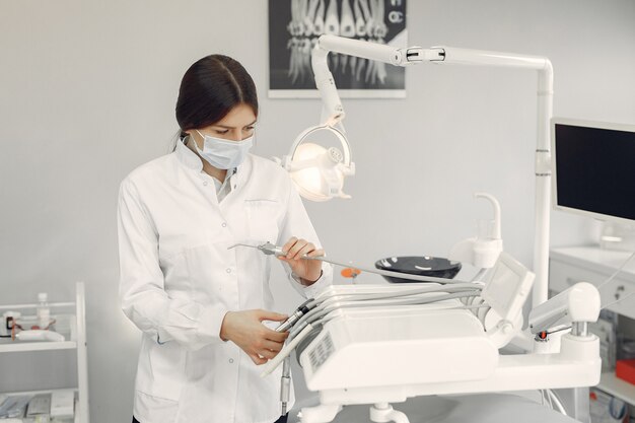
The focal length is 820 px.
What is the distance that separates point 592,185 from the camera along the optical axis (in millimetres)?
1639

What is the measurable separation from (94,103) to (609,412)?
2.12 meters

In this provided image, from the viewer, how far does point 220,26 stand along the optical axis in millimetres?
2607

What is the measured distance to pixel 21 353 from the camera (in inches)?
101

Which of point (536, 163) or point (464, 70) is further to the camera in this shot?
point (464, 70)

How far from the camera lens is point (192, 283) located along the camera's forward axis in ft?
5.25

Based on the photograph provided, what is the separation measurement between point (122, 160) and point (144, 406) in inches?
44.8

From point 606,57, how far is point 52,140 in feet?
6.68

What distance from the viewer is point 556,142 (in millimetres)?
1709

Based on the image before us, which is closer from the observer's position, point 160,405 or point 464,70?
point 160,405

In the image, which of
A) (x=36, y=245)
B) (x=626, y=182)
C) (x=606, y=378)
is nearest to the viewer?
(x=626, y=182)

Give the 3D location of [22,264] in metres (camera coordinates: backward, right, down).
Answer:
(-2.52, -0.91, 0.16)

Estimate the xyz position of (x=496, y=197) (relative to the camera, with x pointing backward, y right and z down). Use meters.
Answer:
(-3.01, 0.66, -0.05)

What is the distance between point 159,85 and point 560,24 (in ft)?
4.89

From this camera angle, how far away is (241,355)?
1.65 m

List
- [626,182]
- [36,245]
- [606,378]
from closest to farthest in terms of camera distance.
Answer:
1. [626,182]
2. [36,245]
3. [606,378]

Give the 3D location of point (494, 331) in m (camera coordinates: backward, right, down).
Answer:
(-1.10, 0.24, 0.16)

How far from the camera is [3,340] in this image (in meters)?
2.25

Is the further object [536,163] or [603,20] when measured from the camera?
[603,20]

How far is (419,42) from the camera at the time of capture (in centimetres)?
282

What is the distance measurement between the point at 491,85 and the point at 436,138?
29 cm

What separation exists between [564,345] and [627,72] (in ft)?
7.57

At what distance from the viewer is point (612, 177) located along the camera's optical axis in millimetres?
1595
